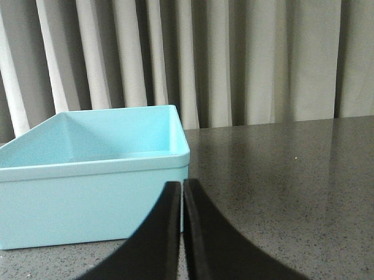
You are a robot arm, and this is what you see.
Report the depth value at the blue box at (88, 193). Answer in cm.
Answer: 30.6
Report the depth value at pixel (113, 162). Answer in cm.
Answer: 29.6
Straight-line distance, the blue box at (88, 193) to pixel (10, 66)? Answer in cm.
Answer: 54.2
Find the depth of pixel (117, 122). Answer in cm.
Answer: 58.9
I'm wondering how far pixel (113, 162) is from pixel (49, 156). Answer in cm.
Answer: 25.6
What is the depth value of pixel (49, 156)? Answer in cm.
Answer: 49.5
